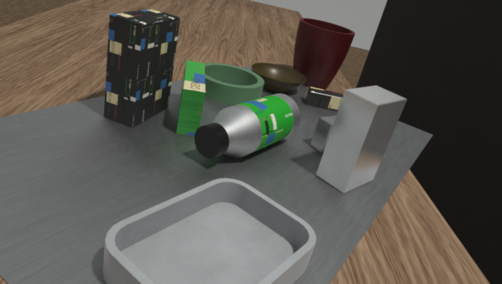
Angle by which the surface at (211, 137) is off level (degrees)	90
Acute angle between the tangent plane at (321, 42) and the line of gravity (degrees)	4
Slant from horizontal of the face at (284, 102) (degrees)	22
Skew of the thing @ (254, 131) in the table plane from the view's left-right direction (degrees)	53
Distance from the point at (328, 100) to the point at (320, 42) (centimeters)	9.9
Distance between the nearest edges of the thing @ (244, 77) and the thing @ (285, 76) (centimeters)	0.5
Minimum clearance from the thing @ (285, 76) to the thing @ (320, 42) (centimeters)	1.3
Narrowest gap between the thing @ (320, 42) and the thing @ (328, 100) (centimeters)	5.7
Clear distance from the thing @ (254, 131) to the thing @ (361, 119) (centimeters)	5.0
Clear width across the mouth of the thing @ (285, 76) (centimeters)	8.4
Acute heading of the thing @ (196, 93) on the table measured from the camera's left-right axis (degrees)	83
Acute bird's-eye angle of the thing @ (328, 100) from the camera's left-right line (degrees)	1
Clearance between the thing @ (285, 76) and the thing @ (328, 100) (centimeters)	1.0
